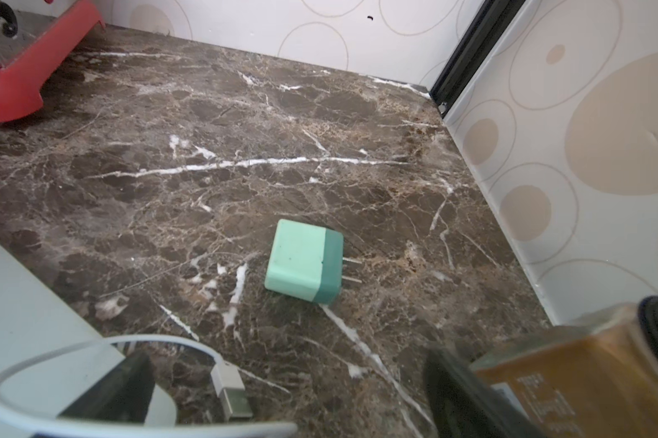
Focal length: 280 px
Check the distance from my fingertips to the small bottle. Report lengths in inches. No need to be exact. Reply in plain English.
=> Measured from the fingertips, the small bottle is 5 inches away.
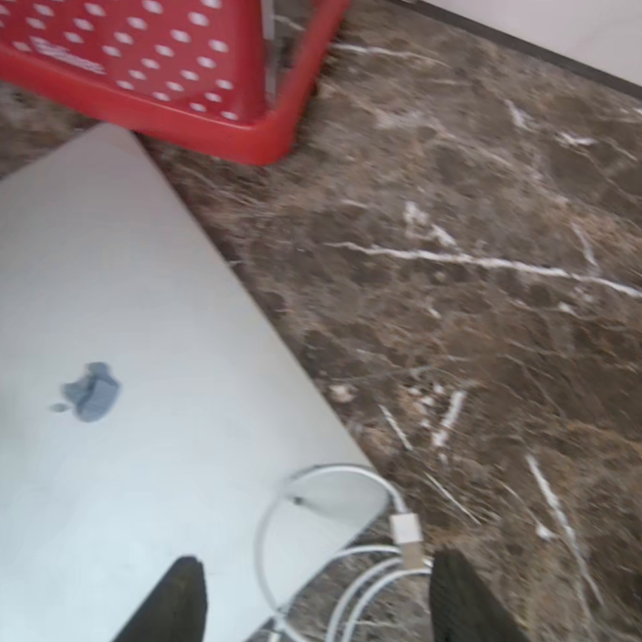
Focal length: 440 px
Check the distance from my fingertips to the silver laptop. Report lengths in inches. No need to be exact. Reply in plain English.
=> Measured from the fingertips, the silver laptop is 8 inches away.
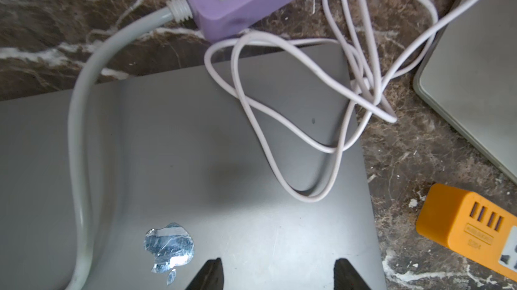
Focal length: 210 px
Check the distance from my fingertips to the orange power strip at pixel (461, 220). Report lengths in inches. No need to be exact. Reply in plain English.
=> Measured from the fingertips, the orange power strip at pixel (461, 220) is 7 inches away.
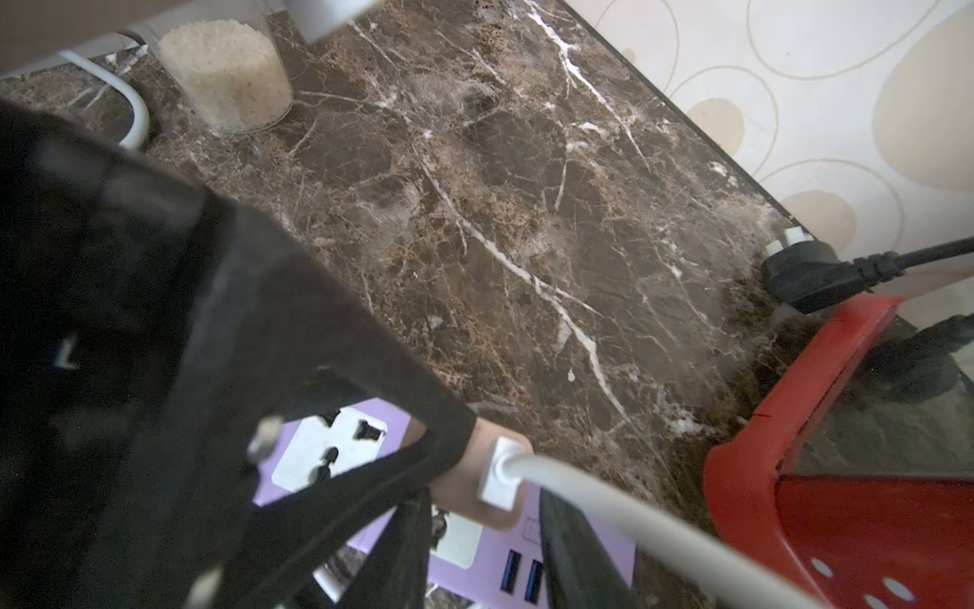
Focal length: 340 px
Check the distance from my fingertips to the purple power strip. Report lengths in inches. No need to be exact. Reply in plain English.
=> Measured from the fingertips, the purple power strip is 2 inches away.
